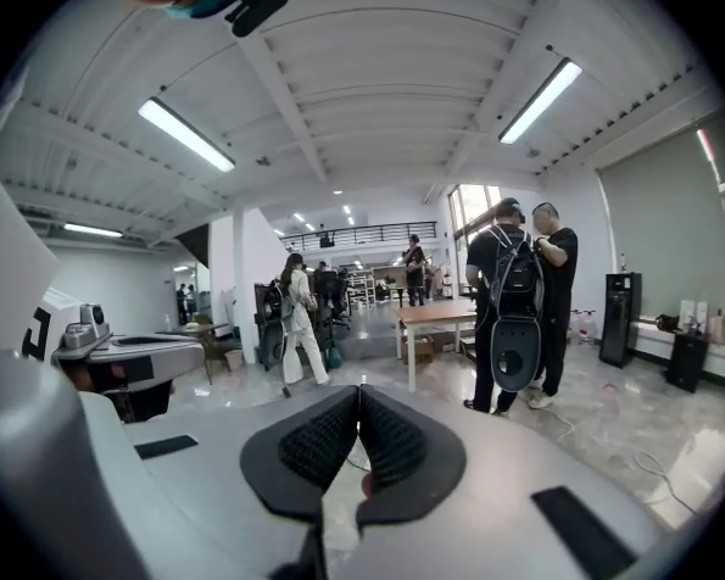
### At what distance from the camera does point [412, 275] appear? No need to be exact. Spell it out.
three hundred sixty centimetres

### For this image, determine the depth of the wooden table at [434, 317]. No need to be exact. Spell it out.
one hundred seventy-five centimetres

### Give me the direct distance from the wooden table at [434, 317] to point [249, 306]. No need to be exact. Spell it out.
two hundred eighty-four centimetres

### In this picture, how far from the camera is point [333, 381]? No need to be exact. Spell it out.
two hundred eight centimetres

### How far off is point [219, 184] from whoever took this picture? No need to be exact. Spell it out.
two hundred twenty-two centimetres

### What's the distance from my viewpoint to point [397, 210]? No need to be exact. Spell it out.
five hundred sixty centimetres

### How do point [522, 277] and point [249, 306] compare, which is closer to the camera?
point [522, 277]

